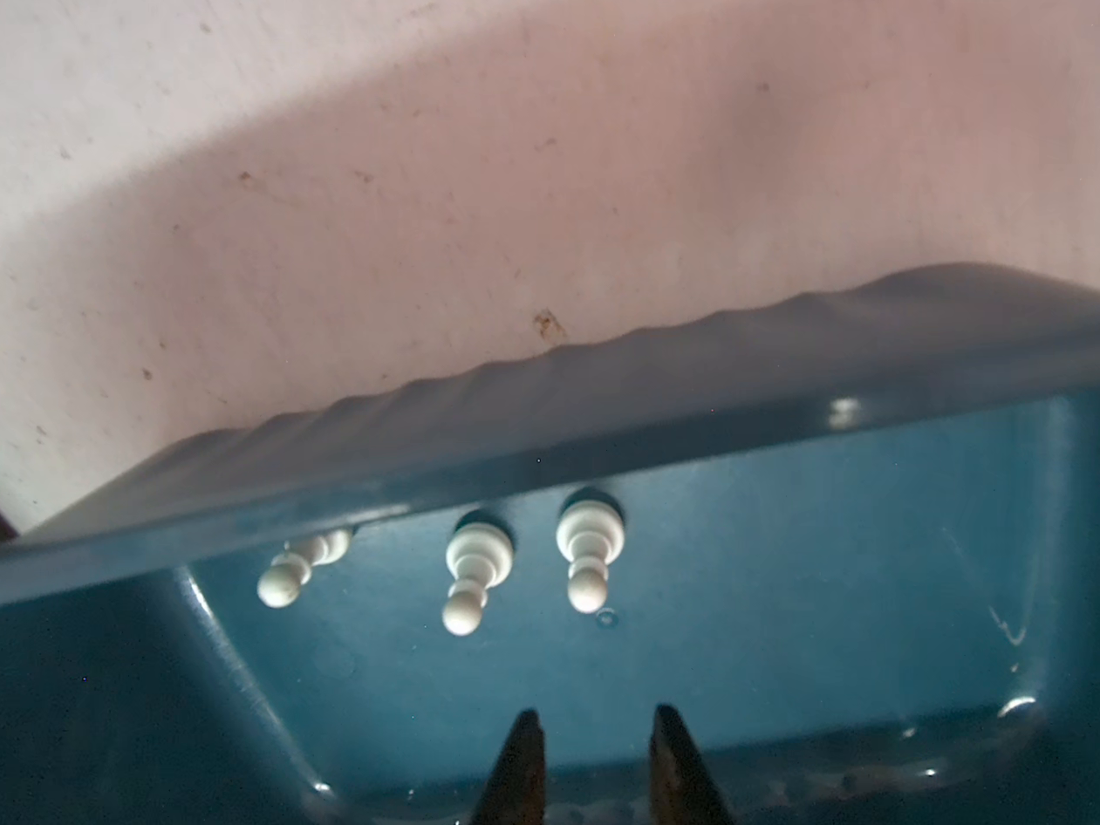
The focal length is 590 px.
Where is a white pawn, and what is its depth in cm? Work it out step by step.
Location: (588, 529)
Edges: (570, 601), (600, 501)
Span in the image = √((600 - 570)² + (601 - 501)²) = 104 px
Physical span ≈ 2.3 cm
Depth = focal length × physical span / span in the image = 590 × 2.3 / 104 = 13.0 cm
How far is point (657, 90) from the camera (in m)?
0.105
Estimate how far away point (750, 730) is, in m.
0.167
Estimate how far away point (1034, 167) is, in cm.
10.7
